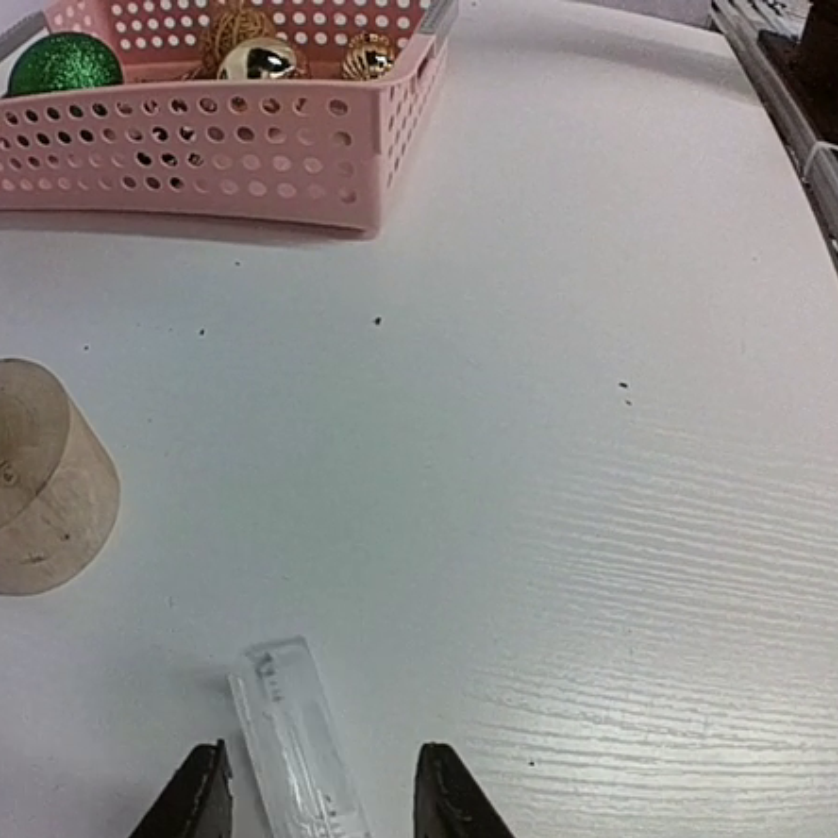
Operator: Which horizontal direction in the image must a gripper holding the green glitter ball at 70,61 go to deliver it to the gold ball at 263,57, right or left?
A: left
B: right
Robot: B: right
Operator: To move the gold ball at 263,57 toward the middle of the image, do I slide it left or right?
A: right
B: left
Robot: A: right
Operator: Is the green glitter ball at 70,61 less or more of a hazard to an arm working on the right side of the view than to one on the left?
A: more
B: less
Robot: B: less
